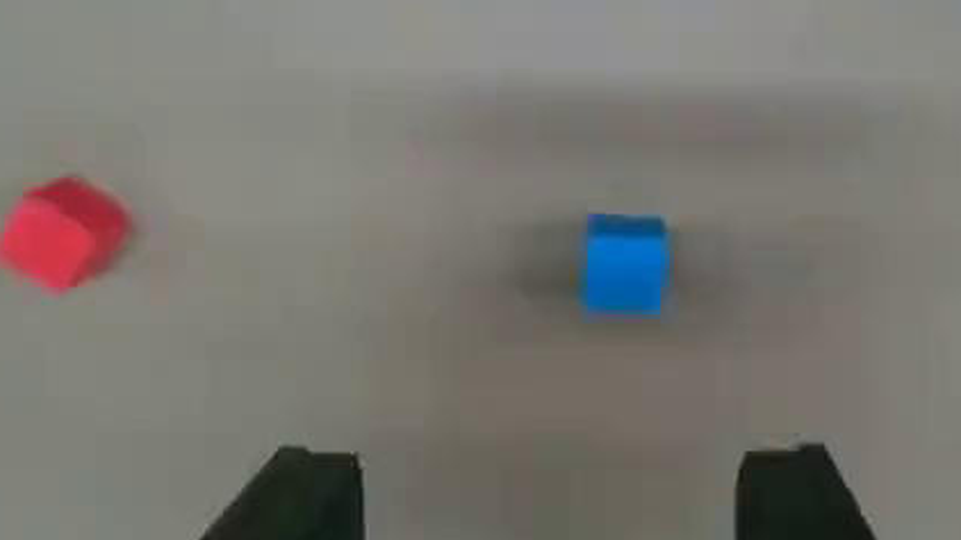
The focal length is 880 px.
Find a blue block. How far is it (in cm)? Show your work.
Pixel: (620, 260)
Edge pixels: (625, 215), (625, 315)
Size in pixels = 315 − 215 = 100 px
Real size ≈ 4.6 cm
Distance from the camera = focal length × real size ÷ size in pixels = 880 × 4.6 ÷ 100 = 40.5 cm
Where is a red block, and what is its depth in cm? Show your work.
Pixel: (60, 231)
Edge pixels: (36, 283), (90, 185)
Size in pixels = √((90 − 36)² + (283 − 185)²) = 112 px
Real size ≈ 4.9 cm
Distance from the camera = focal length × real size ÷ size in pixels = 880 × 4.9 ÷ 112 = 38.5 cm
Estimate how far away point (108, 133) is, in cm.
40.8
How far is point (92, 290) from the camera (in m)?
0.427
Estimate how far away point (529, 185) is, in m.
0.416
